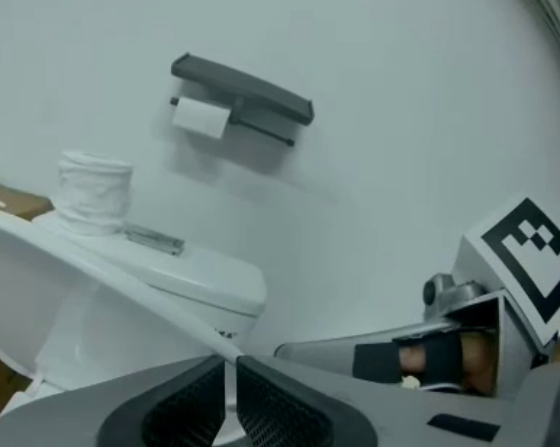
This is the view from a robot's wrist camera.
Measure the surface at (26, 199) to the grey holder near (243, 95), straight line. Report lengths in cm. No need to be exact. About 58 centimetres
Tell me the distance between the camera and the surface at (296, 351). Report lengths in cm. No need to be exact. About 11 centimetres
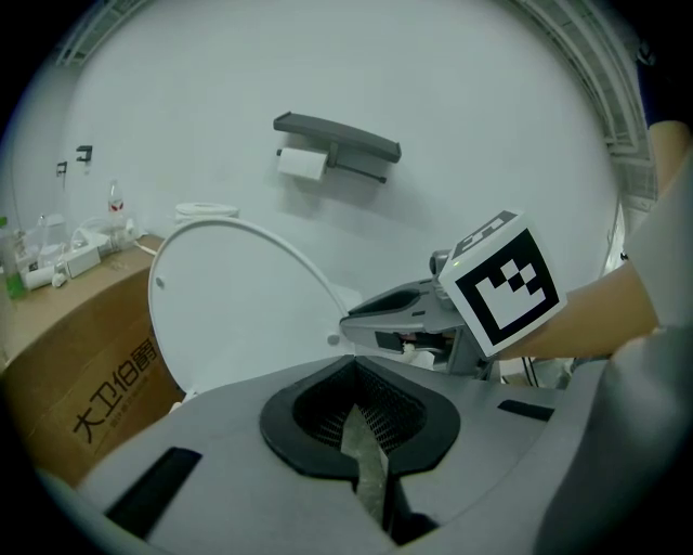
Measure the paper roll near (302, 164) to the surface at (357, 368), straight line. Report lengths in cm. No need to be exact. About 38 centimetres
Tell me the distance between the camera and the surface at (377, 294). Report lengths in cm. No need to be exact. About 52 centimetres
